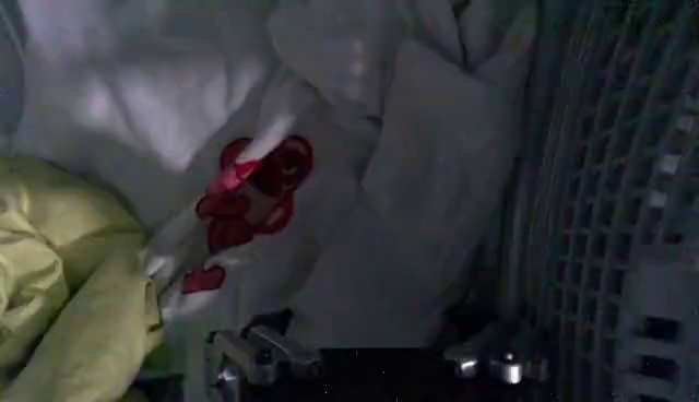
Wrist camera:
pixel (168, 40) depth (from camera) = 9 inches
